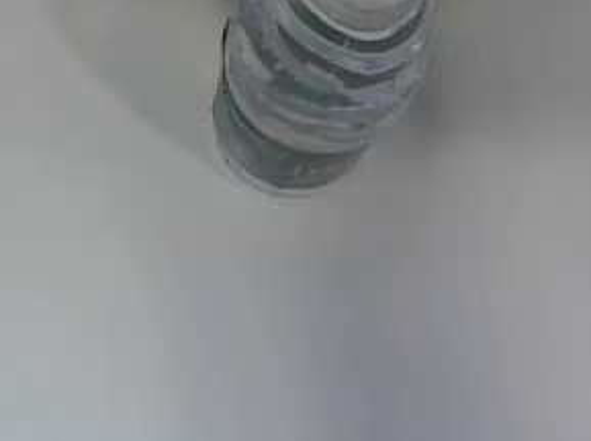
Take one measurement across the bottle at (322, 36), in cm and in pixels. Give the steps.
Real size ~ 5.6 cm
Edges: (236, 17), (428, 60)
Size in pixels = sqrt((428 - 236)**2 + (60 - 17)**2) = 197 px
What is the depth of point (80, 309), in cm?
39.0
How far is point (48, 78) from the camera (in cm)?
39.3
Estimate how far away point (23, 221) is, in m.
0.390
